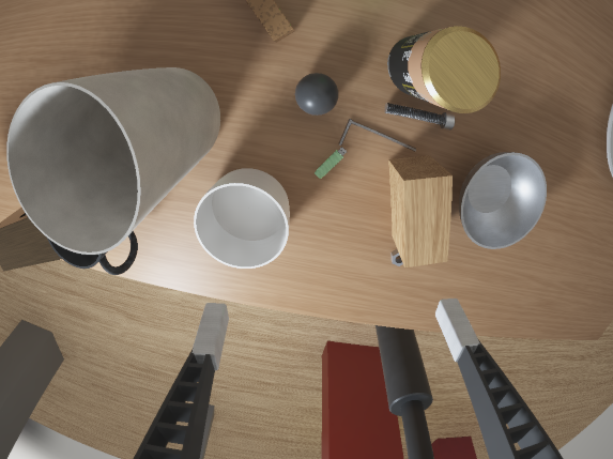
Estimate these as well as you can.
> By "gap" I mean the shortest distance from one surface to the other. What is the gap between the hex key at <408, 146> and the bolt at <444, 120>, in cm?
2
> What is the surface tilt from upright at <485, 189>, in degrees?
90
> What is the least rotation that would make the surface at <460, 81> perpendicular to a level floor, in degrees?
90
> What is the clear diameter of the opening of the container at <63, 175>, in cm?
12
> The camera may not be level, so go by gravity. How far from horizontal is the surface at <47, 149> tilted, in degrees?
90
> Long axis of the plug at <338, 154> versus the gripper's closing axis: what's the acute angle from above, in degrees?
48
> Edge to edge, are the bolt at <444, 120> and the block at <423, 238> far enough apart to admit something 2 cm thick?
Yes
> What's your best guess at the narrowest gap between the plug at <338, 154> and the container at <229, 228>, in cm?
4
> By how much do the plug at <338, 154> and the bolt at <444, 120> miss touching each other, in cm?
6
